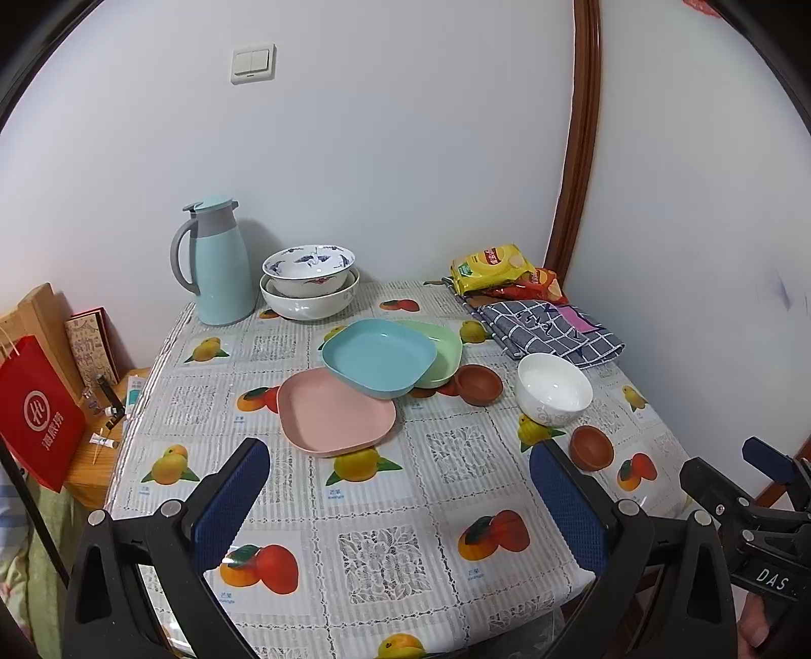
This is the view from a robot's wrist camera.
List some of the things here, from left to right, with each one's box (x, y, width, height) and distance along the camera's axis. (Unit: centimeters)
- light blue thermos jug: [170, 196, 86, 130]; 49.8 cm
- white bowl: [260, 268, 100, 52]; 52.5 cm
- white bowl: [263, 245, 92, 54]; 63.2 cm
- pink plate: [278, 368, 118, 89]; 39.3 cm
- blue plate: [322, 319, 115, 80]; 44.1 cm
- green plate: [397, 320, 66, 69]; 53.0 cm
- yellow chip bag: [451, 244, 84, 51]; 64.6 cm
- small brown bowl: [454, 364, 49, 43]; 45.0 cm
- checkered cloth: [478, 300, 146, 69]; 56.3 cm
- red snack bag: [483, 268, 85, 37]; 65.7 cm
- white bowl: [515, 353, 78, 74]; 44.6 cm
- small brown bowl: [569, 425, 45, 46]; 36.4 cm

